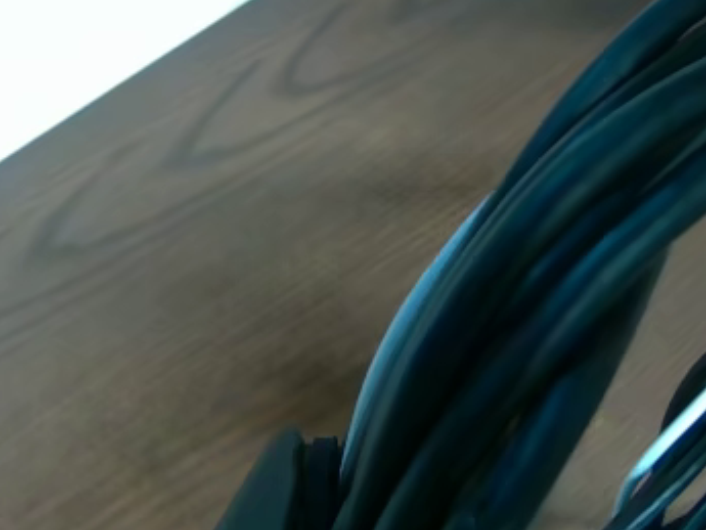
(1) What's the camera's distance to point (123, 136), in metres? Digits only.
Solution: 0.479
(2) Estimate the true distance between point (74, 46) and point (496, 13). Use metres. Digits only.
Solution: 0.301
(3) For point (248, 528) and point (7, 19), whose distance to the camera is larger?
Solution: point (7, 19)
